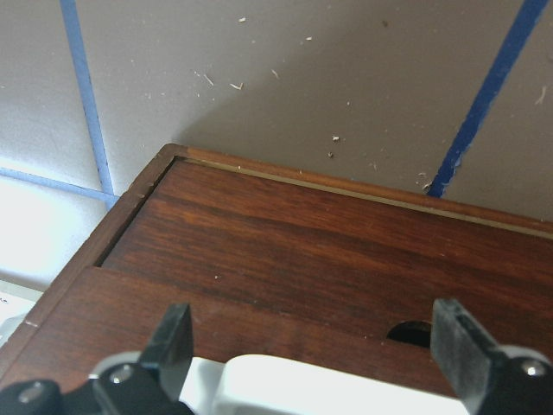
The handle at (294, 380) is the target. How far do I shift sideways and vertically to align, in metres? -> Lining up the fingers on the handle at (294, 380) means moving them 0.007 meters left and 0.033 meters down.
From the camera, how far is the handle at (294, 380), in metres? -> From where the picture was taken, the handle at (294, 380) is about 0.165 meters away.
